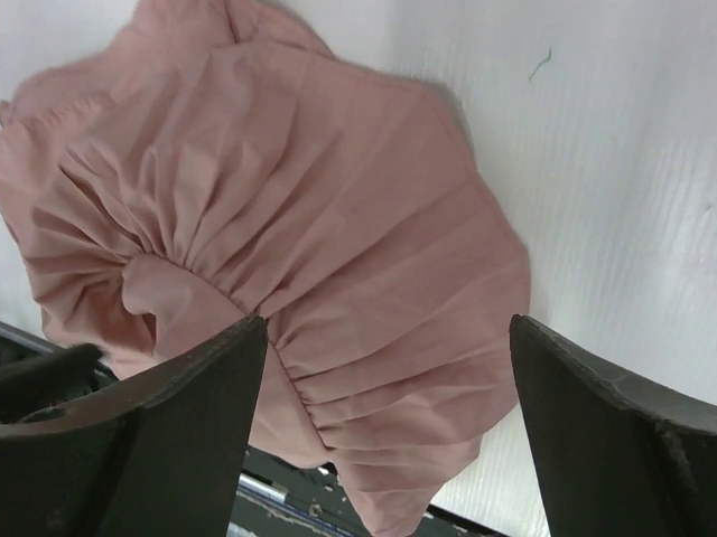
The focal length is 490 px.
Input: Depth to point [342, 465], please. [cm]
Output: 23.7
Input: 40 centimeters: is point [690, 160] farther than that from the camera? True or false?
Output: false
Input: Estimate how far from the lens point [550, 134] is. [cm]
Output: 24.2
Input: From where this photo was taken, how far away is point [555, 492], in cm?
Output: 10.6
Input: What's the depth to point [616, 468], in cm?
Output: 7.6
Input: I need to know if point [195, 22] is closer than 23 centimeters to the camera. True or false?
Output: false
